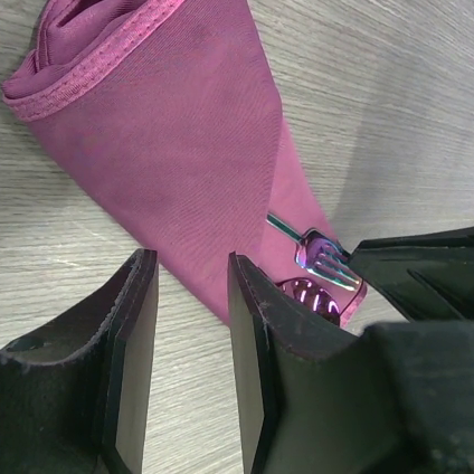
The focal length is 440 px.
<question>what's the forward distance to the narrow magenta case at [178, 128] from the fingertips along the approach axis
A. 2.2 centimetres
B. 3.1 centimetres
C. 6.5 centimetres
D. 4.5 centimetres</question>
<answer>D</answer>
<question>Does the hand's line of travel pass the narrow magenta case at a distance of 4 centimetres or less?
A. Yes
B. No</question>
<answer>A</answer>
